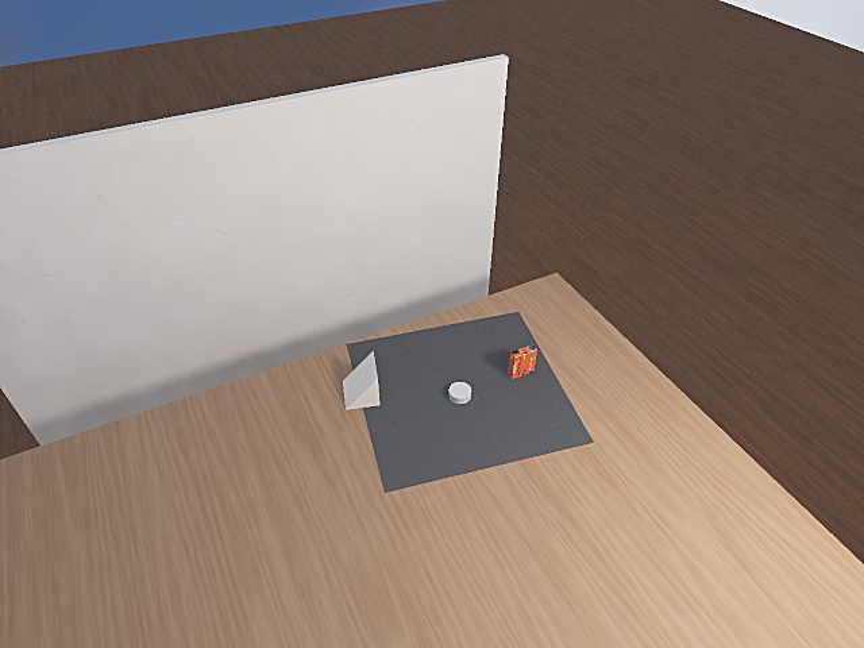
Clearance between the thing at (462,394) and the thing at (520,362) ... 3.4 in
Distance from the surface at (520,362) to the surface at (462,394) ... 4.9 in
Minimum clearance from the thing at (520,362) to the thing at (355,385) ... 9.8 in
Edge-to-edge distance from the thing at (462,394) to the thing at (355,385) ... 5.0 in
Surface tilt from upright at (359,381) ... 41°
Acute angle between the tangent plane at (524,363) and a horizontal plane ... 90°
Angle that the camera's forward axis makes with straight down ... 47°
